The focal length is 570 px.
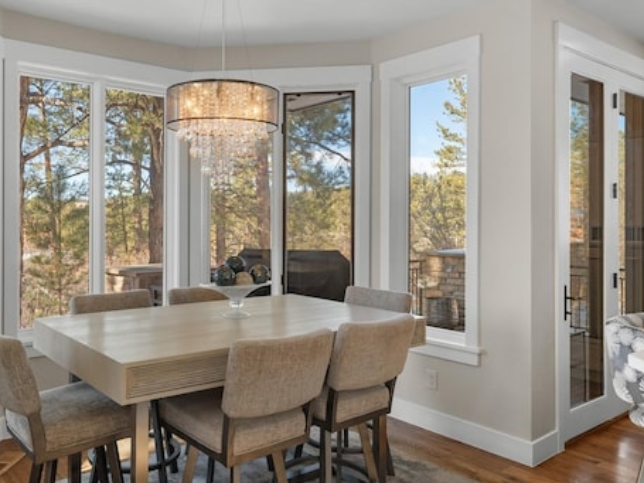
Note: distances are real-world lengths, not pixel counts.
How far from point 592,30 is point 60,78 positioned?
139 inches

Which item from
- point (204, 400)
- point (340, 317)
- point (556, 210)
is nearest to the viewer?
point (204, 400)

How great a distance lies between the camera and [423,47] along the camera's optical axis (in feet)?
12.7

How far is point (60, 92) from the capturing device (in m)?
3.73

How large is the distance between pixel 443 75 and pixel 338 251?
146 cm

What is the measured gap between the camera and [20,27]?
3.46 meters

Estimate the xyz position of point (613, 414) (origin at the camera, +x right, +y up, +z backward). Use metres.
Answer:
(2.00, -1.19, -4.16)

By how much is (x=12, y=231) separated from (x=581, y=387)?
12.5ft

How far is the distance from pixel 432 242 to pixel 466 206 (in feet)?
1.34

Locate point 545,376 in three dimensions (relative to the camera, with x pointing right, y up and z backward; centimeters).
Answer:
(130, -78, -347)

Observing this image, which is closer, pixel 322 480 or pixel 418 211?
pixel 322 480

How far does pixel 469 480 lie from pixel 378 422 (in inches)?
26.4

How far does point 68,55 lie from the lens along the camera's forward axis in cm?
366

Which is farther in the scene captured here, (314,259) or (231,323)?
(314,259)

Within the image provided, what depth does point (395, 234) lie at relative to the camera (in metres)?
4.12

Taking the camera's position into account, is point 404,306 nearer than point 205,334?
No

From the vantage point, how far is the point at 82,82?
3824 millimetres

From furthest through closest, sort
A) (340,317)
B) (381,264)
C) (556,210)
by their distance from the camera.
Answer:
(381,264) → (556,210) → (340,317)

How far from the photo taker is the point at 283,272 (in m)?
4.44

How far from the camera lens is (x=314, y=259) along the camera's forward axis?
442 cm

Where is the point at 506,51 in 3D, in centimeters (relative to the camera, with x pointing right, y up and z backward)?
(108, 112, -342)

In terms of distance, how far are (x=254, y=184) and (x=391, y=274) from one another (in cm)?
126

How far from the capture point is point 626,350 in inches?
88.1
